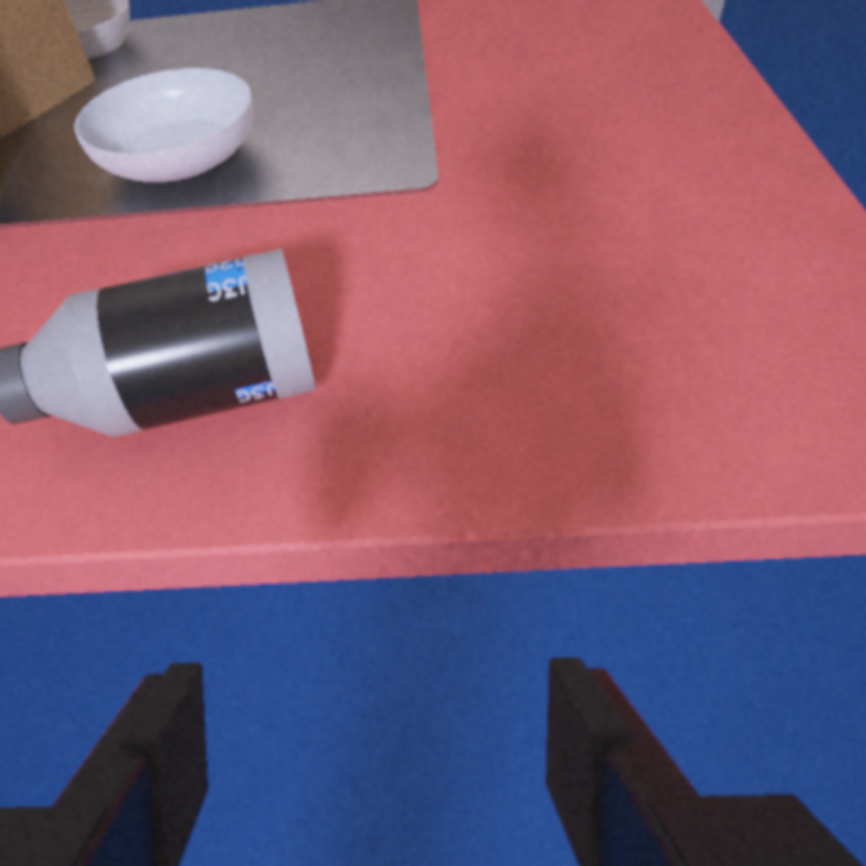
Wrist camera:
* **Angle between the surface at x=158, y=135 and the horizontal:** 1 deg
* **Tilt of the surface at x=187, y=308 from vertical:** 67 deg
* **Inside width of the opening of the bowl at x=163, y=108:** 9.9 cm
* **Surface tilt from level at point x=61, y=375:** 58 deg
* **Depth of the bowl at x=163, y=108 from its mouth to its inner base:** 2.4 cm
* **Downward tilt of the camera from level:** 50 deg
